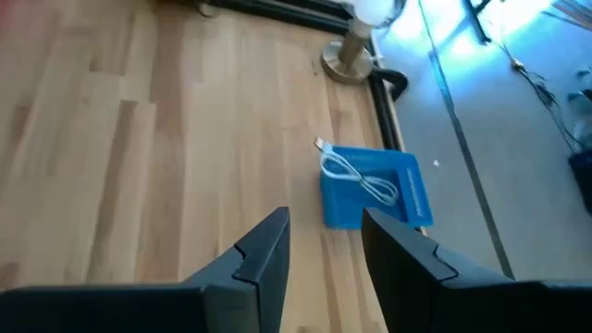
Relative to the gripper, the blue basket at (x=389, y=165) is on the right.
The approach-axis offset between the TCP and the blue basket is 34.7 centimeters.
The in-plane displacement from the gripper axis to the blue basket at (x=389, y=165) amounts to 12.7 centimeters right and 10.7 centimeters down.
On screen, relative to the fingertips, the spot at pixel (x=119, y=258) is lower.
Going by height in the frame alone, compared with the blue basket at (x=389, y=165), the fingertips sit lower.
